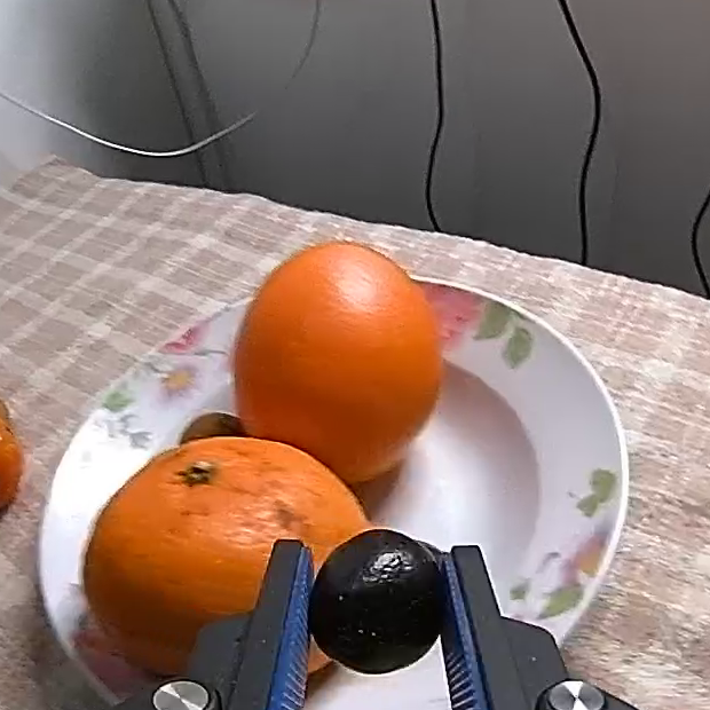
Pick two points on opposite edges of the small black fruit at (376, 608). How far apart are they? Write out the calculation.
True size ≈ 2.6 cm
Opposite edges: (374, 676), (379, 529)
Apparent size = √((379 − 374)² + (676 − 529)²) = 147 px
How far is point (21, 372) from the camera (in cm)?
32.6
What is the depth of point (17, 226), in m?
0.45
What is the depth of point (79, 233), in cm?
42.3
